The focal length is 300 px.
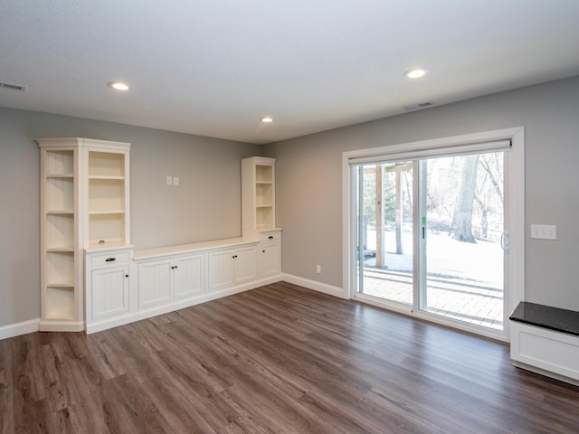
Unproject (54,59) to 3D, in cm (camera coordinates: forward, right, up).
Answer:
(216, -171, 115)

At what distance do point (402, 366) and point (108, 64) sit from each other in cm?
343

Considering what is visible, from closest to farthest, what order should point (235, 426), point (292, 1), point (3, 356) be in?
1. point (292, 1)
2. point (235, 426)
3. point (3, 356)

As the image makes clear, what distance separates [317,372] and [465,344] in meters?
1.60

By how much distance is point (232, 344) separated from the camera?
304cm

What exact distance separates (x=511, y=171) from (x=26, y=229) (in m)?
5.18

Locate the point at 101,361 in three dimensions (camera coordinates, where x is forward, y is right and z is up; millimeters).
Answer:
(2744, -1733, -1332)

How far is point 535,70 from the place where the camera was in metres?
2.43

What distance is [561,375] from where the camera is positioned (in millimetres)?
2355

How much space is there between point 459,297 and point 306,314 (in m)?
1.83

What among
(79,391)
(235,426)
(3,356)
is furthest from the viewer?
(3,356)

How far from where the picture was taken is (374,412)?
205 cm

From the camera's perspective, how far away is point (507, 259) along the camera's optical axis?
3025mm

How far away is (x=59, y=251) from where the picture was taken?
345 centimetres

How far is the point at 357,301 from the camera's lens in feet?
14.0

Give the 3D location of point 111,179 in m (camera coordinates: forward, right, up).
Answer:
(3.76, -2.25, 0.47)

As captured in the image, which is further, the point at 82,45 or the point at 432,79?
the point at 432,79

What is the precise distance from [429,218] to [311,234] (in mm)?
1826

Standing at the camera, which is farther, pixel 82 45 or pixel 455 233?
pixel 455 233

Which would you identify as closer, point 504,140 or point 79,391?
point 79,391

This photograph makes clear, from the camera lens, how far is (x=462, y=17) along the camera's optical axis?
172 cm

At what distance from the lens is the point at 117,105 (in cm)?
320

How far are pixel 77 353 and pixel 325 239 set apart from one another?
330 centimetres
